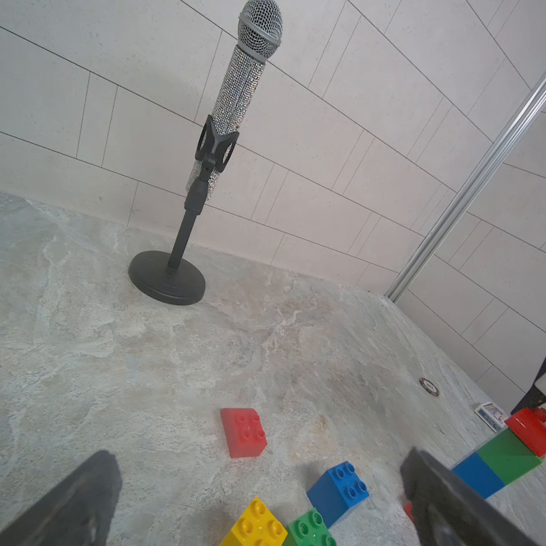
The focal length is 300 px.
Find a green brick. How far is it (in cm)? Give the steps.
Position in the image: (504, 453)
Edge pixels: (493, 471), (523, 443)
Size in the image = √((523 - 493)² + (471 - 443)²) = 41 px
True size ≈ 4.0 cm
Distance from the camera = focal length × true size / size in the image = 300 × 4.0 / 41 = 29.3 cm
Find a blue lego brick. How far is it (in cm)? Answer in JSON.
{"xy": [337, 492], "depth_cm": 25.7}
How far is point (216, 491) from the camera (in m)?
0.246
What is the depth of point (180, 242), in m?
0.417
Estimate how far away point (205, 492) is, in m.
0.241
